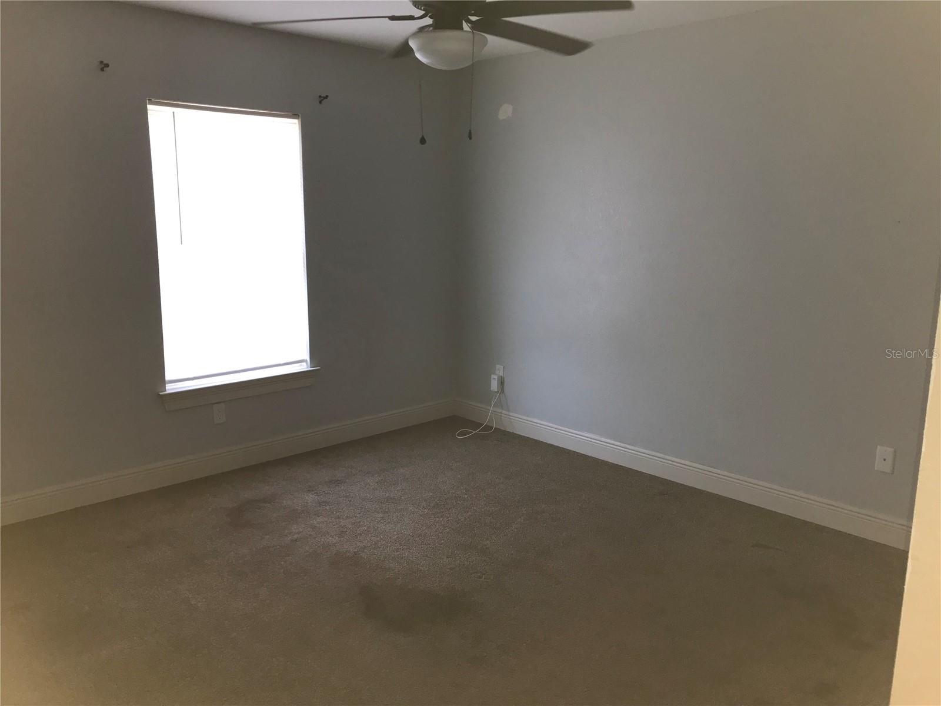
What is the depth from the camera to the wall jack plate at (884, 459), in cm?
349.5
